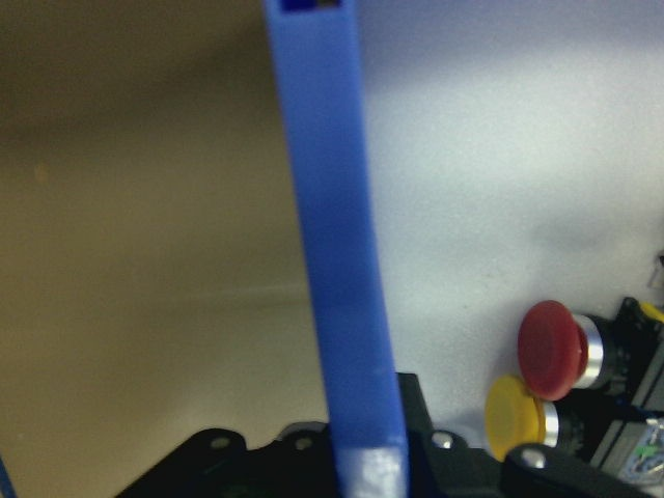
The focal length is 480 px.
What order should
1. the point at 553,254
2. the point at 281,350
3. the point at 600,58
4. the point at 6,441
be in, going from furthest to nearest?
1. the point at 6,441
2. the point at 281,350
3. the point at 553,254
4. the point at 600,58

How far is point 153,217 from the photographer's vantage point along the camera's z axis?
225mm

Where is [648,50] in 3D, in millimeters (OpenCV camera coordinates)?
(123, -79, 189)

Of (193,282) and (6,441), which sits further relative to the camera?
(6,441)

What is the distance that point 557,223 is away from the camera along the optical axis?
0.219 metres

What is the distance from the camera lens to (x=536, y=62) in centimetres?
19.3

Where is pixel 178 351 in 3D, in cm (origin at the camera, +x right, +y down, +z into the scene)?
(-8.3, 5.4, 25.3)

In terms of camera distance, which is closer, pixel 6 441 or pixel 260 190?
pixel 260 190

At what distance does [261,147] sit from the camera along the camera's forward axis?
21.0 centimetres

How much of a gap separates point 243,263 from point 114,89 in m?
0.094

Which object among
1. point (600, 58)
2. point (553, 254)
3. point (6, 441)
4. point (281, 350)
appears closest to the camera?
point (600, 58)

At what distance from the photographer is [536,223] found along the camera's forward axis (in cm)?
21.9

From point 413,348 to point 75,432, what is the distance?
202mm

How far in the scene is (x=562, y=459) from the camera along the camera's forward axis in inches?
4.47

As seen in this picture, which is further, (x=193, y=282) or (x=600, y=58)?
(x=193, y=282)

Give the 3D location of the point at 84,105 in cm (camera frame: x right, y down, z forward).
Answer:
(-10.9, -6.2, 20.7)

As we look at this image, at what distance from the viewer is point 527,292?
0.232 m

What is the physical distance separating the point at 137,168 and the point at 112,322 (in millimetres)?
85

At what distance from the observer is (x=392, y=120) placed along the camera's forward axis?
0.203m

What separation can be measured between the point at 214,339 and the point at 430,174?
0.449 ft

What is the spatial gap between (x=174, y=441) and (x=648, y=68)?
0.297 meters

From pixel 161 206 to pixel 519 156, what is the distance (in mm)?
162

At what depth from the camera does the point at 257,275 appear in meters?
0.234
